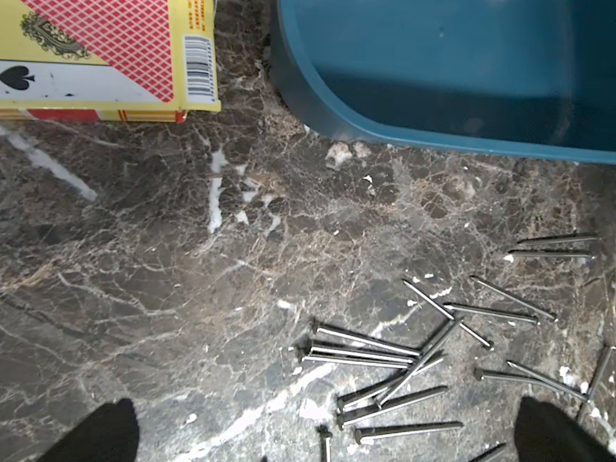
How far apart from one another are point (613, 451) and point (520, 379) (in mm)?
107

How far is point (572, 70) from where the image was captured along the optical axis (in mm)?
270

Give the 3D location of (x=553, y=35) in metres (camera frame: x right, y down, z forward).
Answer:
(0.179, -0.133, 0.269)

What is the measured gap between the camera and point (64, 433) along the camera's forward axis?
18.3cm

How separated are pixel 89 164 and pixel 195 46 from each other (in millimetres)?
69

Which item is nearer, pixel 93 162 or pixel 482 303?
pixel 93 162

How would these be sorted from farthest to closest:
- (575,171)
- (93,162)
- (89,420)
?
(575,171), (93,162), (89,420)

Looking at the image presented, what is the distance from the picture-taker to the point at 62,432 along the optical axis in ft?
0.601

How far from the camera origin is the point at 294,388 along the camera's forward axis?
216 millimetres

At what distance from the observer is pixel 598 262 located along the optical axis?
28.8 cm

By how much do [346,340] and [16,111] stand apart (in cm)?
18.3

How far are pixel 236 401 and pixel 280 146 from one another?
12.3cm

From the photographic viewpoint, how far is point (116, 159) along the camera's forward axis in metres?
0.187

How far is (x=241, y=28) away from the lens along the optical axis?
0.203m

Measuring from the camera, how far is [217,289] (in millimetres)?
202

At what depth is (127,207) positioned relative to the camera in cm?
18.9

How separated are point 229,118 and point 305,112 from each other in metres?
0.043

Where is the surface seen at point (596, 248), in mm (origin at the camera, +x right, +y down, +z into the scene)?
(217, 12, 288)

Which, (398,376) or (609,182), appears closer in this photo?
(398,376)

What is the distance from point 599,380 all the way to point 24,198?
0.372 meters

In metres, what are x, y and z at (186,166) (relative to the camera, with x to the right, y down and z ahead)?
(-0.059, -0.030, 0.196)

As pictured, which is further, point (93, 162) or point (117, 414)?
point (93, 162)

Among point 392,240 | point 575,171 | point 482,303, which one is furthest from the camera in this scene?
point 575,171
